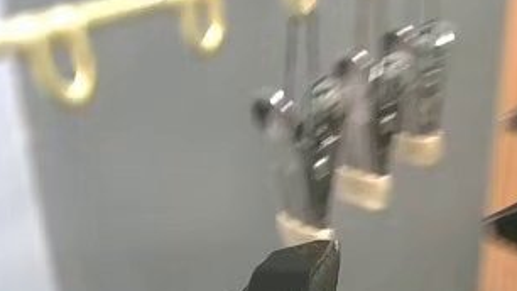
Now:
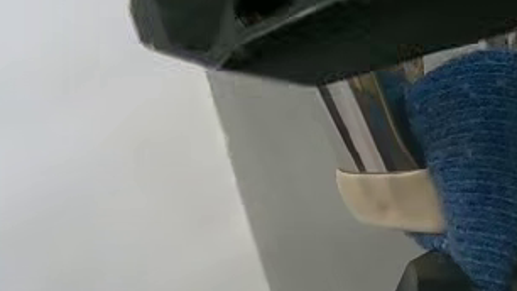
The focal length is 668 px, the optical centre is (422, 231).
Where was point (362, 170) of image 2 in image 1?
moved
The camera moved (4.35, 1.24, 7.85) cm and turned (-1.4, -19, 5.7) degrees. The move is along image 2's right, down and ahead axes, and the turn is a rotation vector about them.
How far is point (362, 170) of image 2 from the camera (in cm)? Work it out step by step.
In image 1: it moved, so can't triangulate
Depth ≈ 10.5 cm
